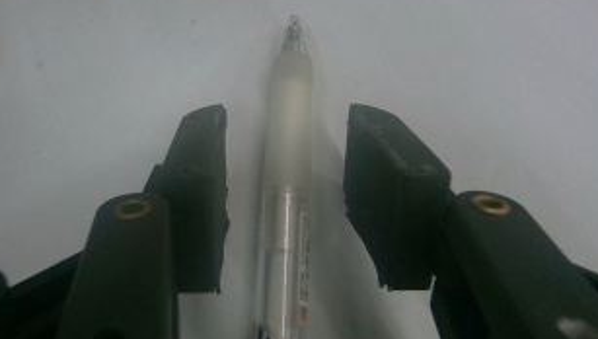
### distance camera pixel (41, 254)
97 millimeters

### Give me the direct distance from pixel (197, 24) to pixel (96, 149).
49 millimeters

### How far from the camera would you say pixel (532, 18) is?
142 millimeters

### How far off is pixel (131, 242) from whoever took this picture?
59 millimeters

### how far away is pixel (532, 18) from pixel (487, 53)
23 millimeters

